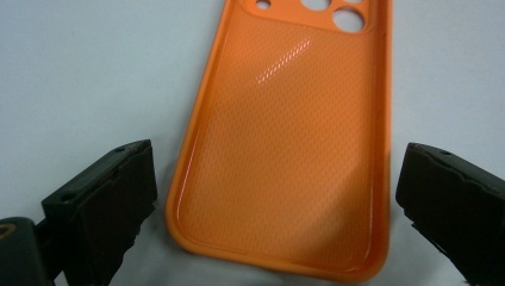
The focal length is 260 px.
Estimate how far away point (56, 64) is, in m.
0.114
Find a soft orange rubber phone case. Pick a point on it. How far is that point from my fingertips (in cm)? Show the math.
Where the fingertips would meet: at (274, 160), depth: about 11.4 cm
Soft orange rubber phone case: at (278, 201), depth: about 9.7 cm
Forward = object depth - fingertip depth = 9.7 - 11.4 = -1.7 cm
Right of the fingertips: about 0.0 cm
Down from the fingertips: about 1.4 cm
Straight-line distance = sqrt(forward^2 + right^2 + down^2) = sqrt((-1.7)^2 + 0.0^2 + 1.4^2) = 2.2 cm
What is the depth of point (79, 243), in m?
0.056
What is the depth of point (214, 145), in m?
0.103
